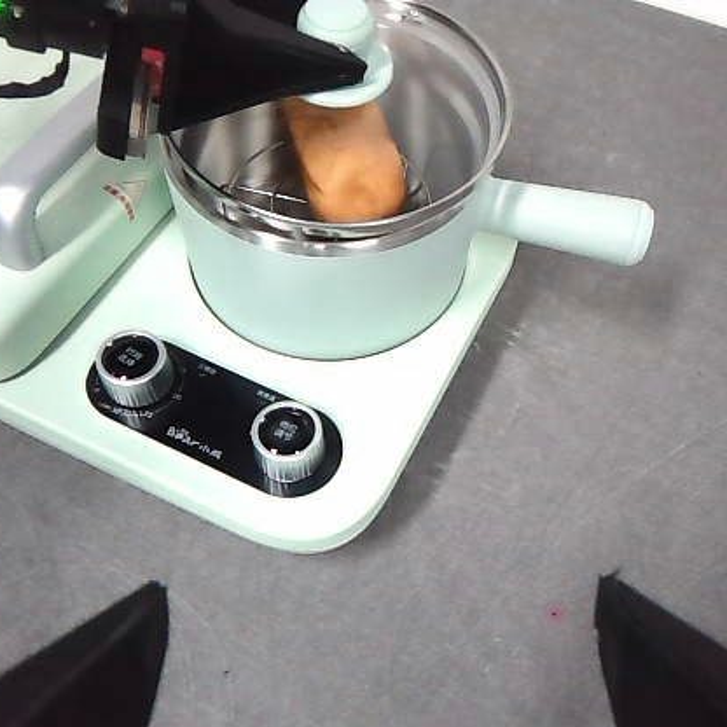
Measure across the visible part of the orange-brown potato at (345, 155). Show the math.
Physical size ≈ 4.5 cm
Opposite edges: (303, 168), (393, 141)
Apparent size = √((393 − 303)² + (168 − 141)²) = 94 px
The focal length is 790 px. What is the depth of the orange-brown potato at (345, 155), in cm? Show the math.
Distance = focal length × physical size / apparent size = 790 × 4.5 / 94 = 37.8 cm
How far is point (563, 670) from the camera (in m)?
0.38
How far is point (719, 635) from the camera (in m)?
0.40
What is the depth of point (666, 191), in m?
0.56
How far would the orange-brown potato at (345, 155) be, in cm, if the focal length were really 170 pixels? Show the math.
Distance = focal length × physical size / apparent size = 170 × 4.5 / 94 = 8.1 cm
